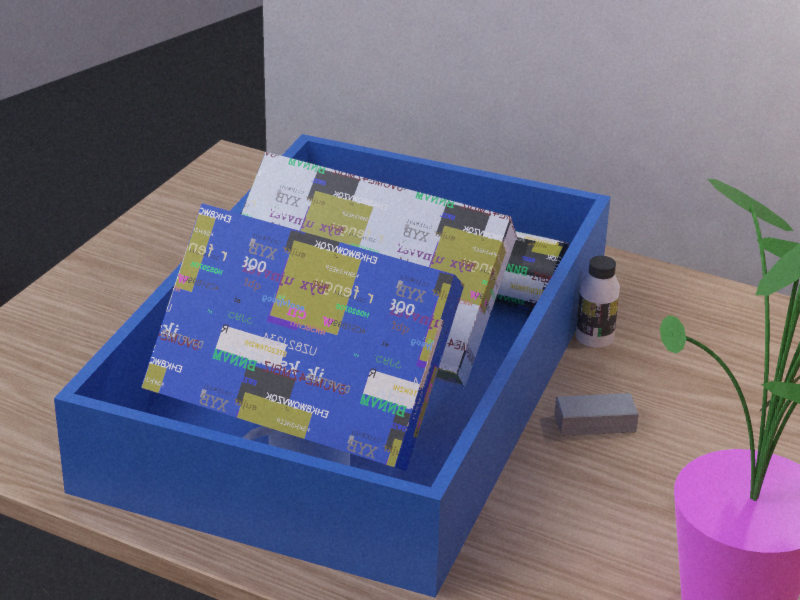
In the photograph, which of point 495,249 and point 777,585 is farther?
point 495,249

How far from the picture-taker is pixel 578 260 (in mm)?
1875

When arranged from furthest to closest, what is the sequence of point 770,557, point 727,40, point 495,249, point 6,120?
1. point 6,120
2. point 727,40
3. point 495,249
4. point 770,557

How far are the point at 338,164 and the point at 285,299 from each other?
49.6cm

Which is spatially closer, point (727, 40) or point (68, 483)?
point (68, 483)

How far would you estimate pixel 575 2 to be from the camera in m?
2.121

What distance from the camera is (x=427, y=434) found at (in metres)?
1.775

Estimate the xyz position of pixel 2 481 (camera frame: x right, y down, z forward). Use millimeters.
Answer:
(-406, 185, 1699)

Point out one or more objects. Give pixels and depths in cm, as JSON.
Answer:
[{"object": "bottle", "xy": [598, 303], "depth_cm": 189.0}]

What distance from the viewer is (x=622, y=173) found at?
2.213 metres

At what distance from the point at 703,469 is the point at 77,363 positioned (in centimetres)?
73.2

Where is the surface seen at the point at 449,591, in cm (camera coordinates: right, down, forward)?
(4.7, 27.7, 157.9)

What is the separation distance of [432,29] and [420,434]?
2.263 ft

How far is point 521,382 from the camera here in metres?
1.727

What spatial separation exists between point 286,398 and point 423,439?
22.5 cm

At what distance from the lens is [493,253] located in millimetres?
1748

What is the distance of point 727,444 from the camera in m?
1.778

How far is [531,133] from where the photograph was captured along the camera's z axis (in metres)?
2.249
